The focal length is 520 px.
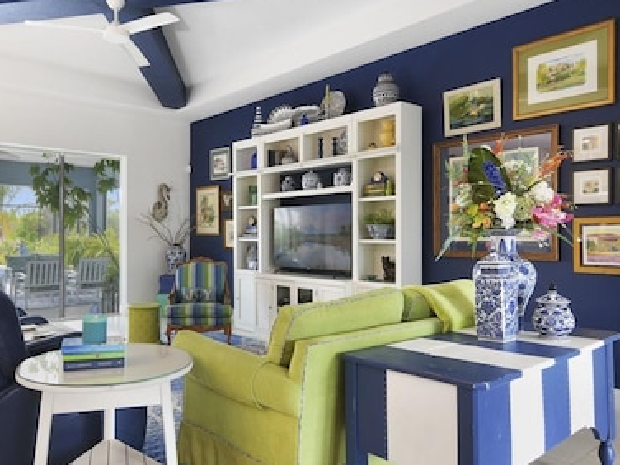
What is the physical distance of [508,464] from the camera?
5.66 feet

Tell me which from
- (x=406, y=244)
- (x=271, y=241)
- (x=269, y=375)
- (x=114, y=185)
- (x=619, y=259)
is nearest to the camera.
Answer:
(x=269, y=375)

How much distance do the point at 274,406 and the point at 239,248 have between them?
4.41m

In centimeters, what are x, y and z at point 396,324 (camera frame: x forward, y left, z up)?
(232, -37, -40)

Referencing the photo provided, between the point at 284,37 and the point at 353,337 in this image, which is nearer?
the point at 353,337

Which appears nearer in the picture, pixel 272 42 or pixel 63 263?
pixel 272 42

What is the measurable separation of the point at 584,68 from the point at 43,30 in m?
4.74

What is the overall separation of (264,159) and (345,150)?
40.4 inches

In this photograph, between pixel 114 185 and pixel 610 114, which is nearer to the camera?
pixel 610 114

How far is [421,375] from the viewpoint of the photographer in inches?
67.8

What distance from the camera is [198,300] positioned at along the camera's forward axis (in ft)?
17.5

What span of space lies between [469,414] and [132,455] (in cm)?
140

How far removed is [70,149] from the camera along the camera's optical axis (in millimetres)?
6207

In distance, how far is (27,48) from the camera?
17.3 ft

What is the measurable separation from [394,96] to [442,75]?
16.5 inches

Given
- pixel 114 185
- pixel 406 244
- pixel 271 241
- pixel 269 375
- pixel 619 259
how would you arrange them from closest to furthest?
pixel 269 375
pixel 619 259
pixel 406 244
pixel 271 241
pixel 114 185

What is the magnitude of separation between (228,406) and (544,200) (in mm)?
1609

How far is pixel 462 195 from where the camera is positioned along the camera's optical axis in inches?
93.3

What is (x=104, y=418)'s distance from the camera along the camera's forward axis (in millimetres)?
2154

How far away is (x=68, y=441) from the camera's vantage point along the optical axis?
2169 millimetres

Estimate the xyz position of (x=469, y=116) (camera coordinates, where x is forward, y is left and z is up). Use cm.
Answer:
(432, -125, 93)

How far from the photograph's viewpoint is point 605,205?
11.9ft

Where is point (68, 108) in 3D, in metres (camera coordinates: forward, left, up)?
(6.16, 3.03, 1.56)
